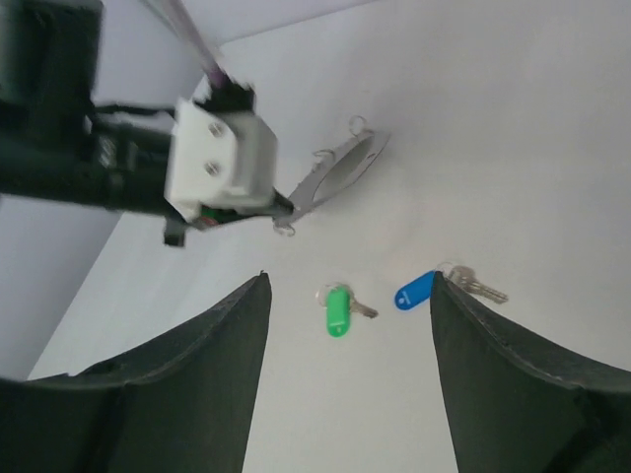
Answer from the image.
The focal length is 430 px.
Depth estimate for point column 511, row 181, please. Around 36 centimetres
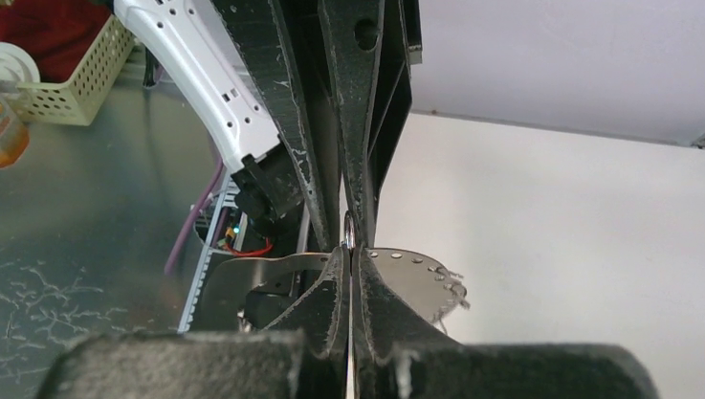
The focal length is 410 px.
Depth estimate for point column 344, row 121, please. Around 14 centimetres
